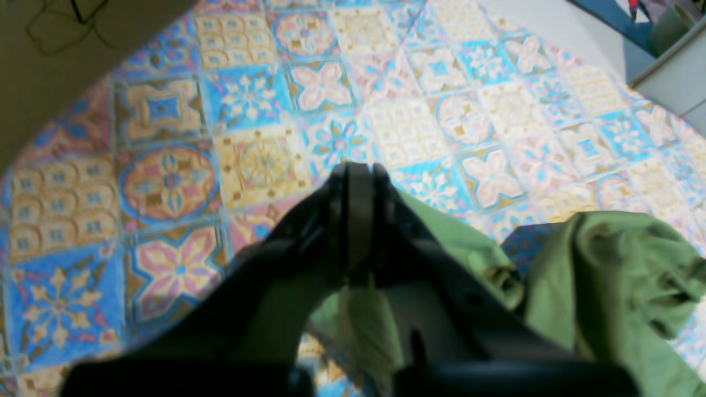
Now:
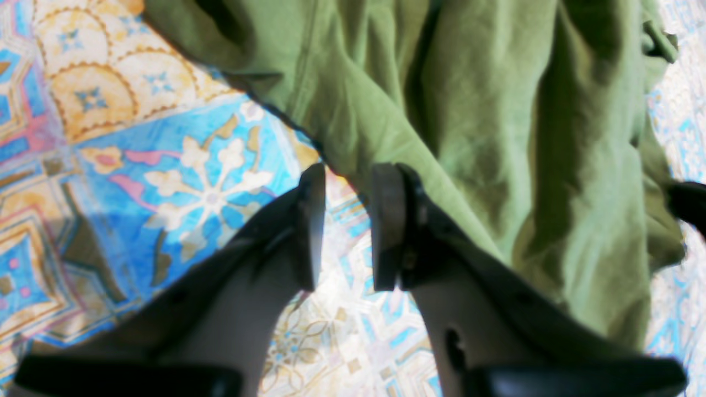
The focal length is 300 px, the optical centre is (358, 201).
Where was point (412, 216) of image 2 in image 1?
on the gripper
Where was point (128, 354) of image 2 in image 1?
on the gripper
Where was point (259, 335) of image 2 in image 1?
on the gripper
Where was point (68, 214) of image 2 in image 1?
out of view
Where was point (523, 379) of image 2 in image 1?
on the gripper
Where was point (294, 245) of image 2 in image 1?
on the gripper
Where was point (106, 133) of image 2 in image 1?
out of view
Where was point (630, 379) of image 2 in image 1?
on the gripper
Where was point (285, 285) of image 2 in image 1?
on the gripper
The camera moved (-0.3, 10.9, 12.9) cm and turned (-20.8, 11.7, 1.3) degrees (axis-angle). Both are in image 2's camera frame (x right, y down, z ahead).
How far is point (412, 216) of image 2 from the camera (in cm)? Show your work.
Match in image 1: it moves with the camera, so can't triangulate
Depth ≈ 8.9 cm
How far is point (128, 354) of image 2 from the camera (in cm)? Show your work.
Match in image 1: it moves with the camera, so can't triangulate
Depth ≈ 4.7 cm
